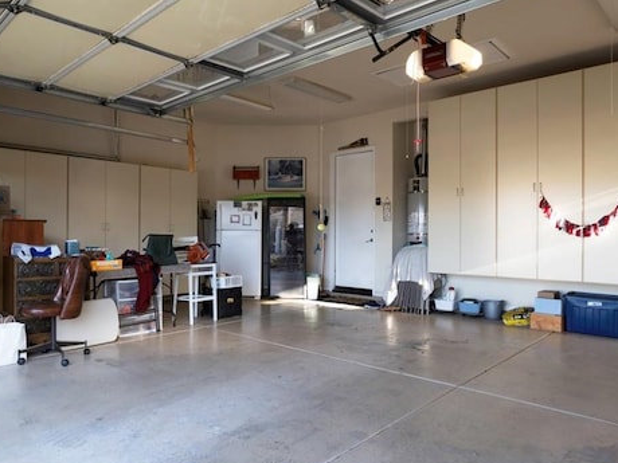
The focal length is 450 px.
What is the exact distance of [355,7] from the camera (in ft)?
9.61

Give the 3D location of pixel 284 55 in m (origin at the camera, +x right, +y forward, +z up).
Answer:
(-0.21, 3.72, 1.45)

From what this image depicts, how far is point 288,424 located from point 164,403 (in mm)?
907

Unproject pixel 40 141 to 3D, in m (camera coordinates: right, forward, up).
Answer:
(-3.67, 5.95, 1.23)

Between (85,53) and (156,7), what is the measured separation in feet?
3.26

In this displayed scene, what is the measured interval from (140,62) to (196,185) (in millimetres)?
4169

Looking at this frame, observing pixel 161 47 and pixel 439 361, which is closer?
pixel 161 47

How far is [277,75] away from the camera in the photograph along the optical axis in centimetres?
400

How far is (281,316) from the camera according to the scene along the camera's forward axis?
628cm

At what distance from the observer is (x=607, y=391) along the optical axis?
3.47m

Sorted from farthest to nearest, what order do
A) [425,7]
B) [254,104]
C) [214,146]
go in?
[214,146]
[254,104]
[425,7]

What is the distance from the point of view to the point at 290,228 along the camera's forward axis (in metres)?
8.18

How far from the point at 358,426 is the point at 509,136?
4.66m

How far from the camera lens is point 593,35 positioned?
4900 millimetres

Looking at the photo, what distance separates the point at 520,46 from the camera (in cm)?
513

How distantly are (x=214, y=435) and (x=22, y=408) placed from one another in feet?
4.55

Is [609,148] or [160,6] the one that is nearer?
[160,6]

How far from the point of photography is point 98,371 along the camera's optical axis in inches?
145

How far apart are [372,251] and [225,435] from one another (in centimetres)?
562

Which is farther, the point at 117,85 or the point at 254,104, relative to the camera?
the point at 254,104

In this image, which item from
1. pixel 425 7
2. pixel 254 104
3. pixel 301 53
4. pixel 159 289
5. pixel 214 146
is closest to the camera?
pixel 425 7

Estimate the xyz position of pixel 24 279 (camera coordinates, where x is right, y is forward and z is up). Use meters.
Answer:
(-2.81, 4.29, -0.48)

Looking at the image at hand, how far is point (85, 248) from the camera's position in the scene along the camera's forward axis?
18.0 ft
